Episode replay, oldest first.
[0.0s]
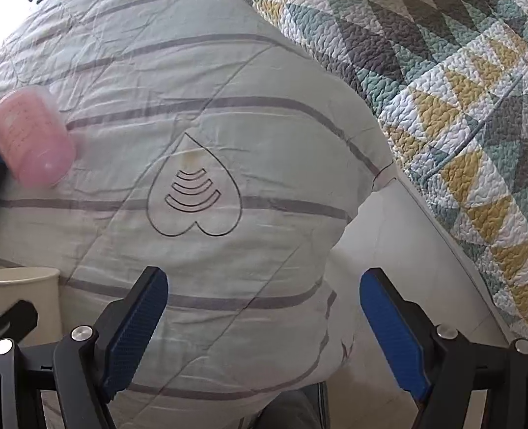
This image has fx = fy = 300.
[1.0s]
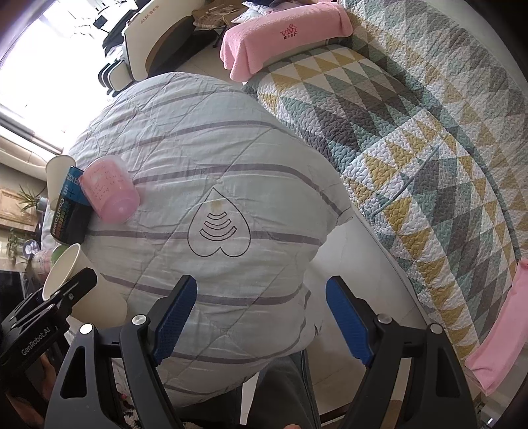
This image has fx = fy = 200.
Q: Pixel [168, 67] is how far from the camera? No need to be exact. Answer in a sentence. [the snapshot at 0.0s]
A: In camera coordinates, pixel [168, 67] has a depth of 20 centimeters.
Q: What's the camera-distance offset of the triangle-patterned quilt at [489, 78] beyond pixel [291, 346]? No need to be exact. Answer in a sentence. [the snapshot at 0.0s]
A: Depth-wise, the triangle-patterned quilt at [489, 78] exceeds pixel [291, 346] by 30 centimeters.
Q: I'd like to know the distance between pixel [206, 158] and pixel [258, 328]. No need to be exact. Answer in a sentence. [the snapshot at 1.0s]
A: Pixel [206, 158] and pixel [258, 328] sit about 18 centimeters from each other.
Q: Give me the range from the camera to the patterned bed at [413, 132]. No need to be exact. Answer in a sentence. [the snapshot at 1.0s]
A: In camera coordinates, the patterned bed at [413, 132] has a depth of 51 centimeters.
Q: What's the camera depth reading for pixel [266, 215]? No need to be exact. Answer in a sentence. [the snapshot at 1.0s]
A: Seen from the camera, pixel [266, 215] lies at a depth of 19 centimeters.
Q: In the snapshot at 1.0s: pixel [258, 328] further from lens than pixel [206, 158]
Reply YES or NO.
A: NO
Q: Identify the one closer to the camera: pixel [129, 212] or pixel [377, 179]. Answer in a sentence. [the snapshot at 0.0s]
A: When pixel [129, 212] and pixel [377, 179] are compared by distance to the camera, the closer is pixel [129, 212].
